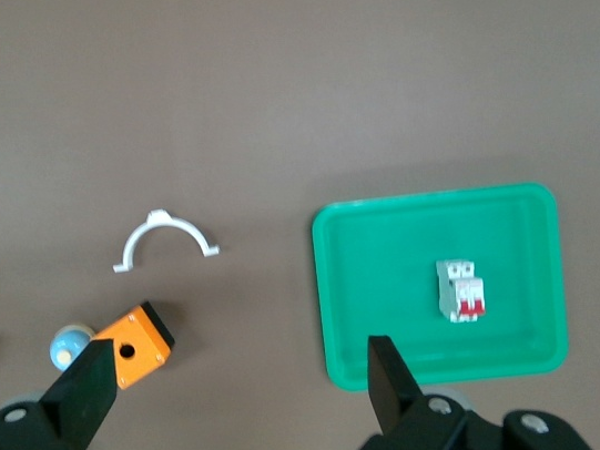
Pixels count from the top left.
Q1. Tell me how wide the green tray @ x=379, y=247 is. Answer in centimeters. Tell me briefly.
A1. roughly 33.3 cm

